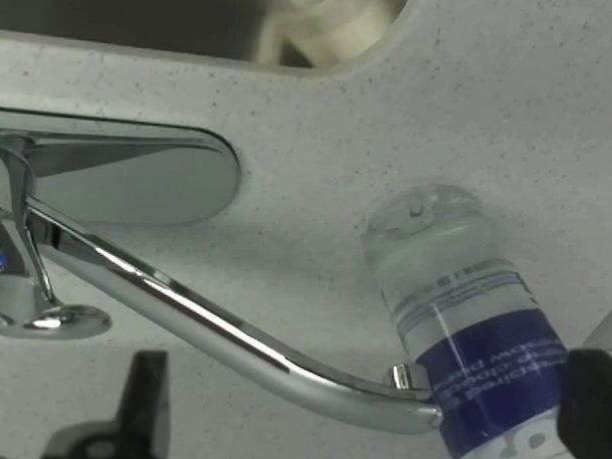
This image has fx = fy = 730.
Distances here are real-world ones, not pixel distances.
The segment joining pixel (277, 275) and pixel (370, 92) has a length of 13 centimetres.
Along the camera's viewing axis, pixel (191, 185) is 38 centimetres out.
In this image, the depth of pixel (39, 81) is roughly 33 centimetres.
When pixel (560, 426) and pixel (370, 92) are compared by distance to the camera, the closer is pixel (560, 426).
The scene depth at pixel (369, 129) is 40 centimetres.
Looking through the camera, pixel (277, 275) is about 46 centimetres away.
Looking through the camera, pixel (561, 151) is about 45 centimetres away.
